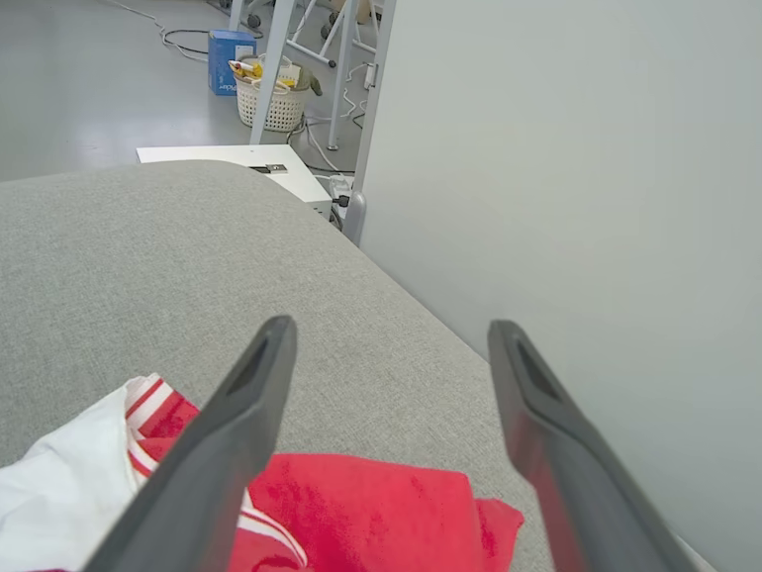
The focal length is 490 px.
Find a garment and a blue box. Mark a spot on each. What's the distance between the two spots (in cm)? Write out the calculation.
Garment: at (369, 549), depth ≈ 21.2 cm
Blue box: at (233, 45), depth ≈ 165.4 cm
Gap in the image plane ≈ 106.6 cm
Depth gap = 165.4 - 21.2 = 144.2 cm
Straight-line distance = √(gap in the image plane² + depth gap²) = √(106.6² + 144.2²) = 179.3 cm
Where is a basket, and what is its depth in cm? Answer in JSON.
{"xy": [285, 114], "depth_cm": 151.8}
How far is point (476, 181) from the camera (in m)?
0.62
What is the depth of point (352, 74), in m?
2.19
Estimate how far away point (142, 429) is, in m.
0.25
